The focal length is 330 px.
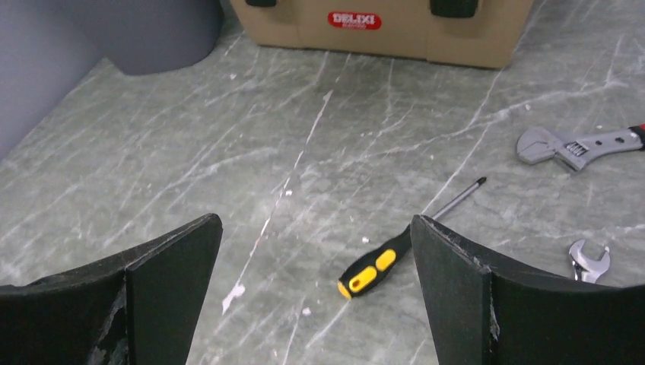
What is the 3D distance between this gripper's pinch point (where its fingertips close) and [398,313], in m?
0.207

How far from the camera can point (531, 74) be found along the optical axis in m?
0.434

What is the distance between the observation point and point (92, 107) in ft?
1.883

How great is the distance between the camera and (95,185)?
47.2cm

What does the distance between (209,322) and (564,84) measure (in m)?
0.508

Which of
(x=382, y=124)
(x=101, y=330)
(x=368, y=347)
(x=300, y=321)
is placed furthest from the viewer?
(x=382, y=124)

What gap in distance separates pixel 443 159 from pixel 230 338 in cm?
30.4

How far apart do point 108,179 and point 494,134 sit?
0.527 meters

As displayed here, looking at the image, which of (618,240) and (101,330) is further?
(618,240)

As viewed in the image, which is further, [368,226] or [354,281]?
[368,226]

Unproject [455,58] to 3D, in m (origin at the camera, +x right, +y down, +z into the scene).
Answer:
(0.174, -0.167, 0.450)

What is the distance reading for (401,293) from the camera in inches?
12.60

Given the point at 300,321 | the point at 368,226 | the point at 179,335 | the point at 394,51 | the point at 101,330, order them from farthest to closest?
1. the point at 394,51
2. the point at 368,226
3. the point at 300,321
4. the point at 179,335
5. the point at 101,330

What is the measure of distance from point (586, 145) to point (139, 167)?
0.567m

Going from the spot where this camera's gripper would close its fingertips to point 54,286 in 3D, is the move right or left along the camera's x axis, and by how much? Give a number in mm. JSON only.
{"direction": "left", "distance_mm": 53}

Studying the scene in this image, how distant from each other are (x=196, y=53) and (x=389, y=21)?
34.0 centimetres

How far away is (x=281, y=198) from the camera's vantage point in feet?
1.322

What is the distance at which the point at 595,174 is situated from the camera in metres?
0.347

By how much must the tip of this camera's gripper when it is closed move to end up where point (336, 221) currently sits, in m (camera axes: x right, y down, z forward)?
(0.015, 0.027, 0.224)

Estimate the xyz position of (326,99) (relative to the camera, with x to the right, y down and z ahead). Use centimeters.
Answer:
(-0.3, -11.7, 47.7)

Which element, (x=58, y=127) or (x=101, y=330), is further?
(x=58, y=127)

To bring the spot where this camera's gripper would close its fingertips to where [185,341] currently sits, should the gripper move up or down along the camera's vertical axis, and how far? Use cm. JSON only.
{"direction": "down", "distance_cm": 3.8}

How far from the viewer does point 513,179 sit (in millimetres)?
361

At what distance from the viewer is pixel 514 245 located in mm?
324

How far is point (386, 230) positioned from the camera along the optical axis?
35.7 centimetres

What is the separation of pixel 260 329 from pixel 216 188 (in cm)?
18.8

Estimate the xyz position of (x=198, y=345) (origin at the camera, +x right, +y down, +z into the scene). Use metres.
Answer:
(-0.131, 0.165, 0.329)
